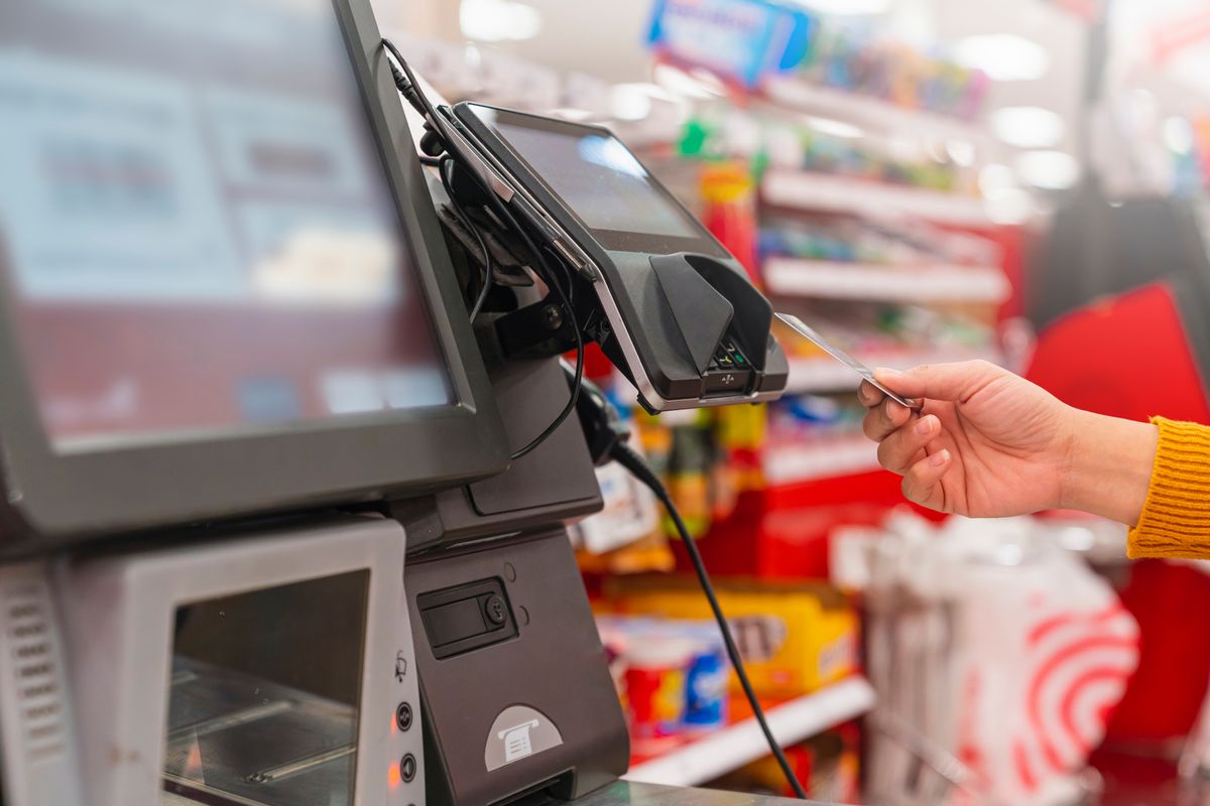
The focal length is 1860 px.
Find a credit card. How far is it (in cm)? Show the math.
Pixel: (845, 359)
Opposite edges: (779, 313), (918, 410)
Apparent span = sqrt((918 - 779)**2 + (410 - 313)**2) = 169 px
True span ~ 8.0 cm
Distance = focal length * true span / apparent span = 1860 * 8.0 / 169 = 88.0 cm
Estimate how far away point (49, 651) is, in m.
0.674
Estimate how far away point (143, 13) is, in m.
0.724
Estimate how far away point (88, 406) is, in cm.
67.2
